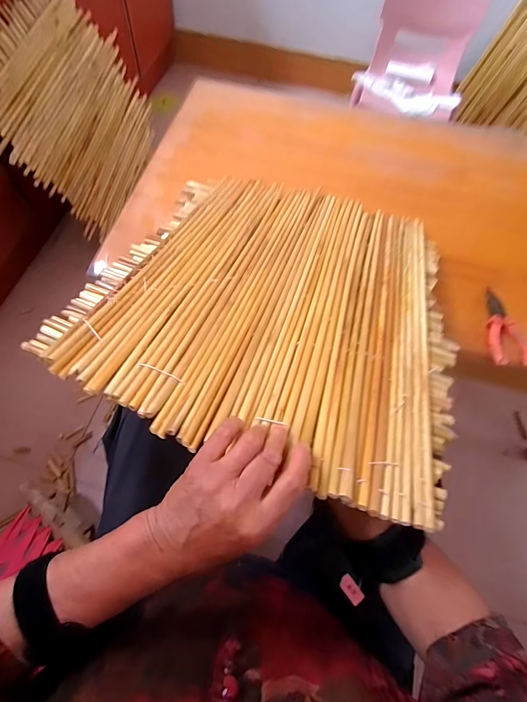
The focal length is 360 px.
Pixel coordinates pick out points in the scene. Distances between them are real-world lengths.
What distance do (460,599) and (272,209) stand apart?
555 mm

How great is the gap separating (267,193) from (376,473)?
0.517m

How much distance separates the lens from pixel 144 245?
51.9 cm

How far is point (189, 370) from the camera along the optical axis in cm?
35.2

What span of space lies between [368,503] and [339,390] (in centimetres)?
11.1

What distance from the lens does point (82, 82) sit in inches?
36.94

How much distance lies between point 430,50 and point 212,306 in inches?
48.36

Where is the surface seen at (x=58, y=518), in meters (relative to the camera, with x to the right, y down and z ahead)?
(-0.343, 0.281, 0.576)

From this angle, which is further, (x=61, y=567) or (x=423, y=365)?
(x=423, y=365)

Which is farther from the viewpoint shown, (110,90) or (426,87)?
(426,87)

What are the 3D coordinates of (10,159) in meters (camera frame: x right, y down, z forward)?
(-0.583, -0.441, 0.805)

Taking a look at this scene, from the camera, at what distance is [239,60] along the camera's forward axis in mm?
1532

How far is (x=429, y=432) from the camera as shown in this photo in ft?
1.093

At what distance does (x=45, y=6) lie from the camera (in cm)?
82.7

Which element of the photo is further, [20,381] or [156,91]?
[156,91]

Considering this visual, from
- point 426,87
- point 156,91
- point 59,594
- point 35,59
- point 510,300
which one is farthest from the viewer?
point 156,91

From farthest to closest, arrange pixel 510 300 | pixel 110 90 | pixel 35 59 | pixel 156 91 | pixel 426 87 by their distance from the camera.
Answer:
1. pixel 156 91
2. pixel 426 87
3. pixel 110 90
4. pixel 35 59
5. pixel 510 300

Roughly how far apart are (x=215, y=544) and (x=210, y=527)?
14mm

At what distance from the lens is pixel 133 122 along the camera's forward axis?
3.642 feet

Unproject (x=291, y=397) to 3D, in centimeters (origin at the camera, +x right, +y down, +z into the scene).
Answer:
(2.6, 4.5, 34.5)

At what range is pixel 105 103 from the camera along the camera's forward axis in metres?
1.012

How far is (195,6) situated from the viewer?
141.3cm

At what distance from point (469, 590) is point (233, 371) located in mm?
269
